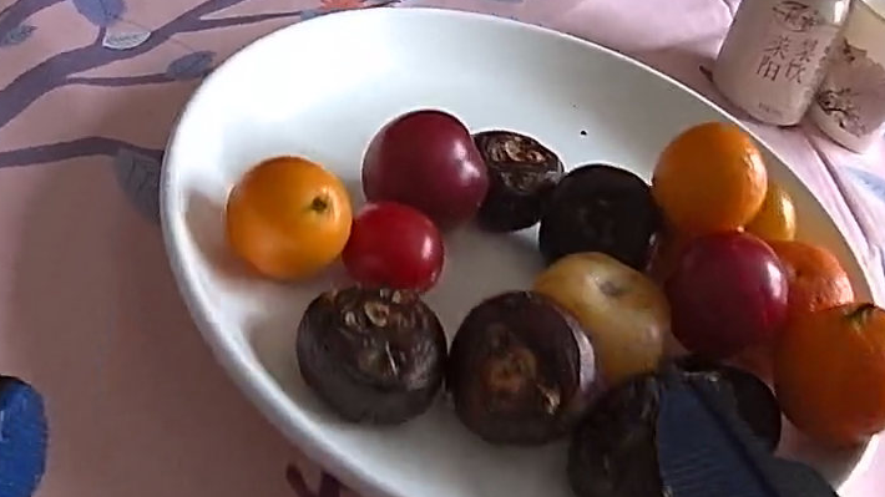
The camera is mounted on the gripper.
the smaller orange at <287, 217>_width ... 4 centimetres
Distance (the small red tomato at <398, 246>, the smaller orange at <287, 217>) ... 3 centimetres
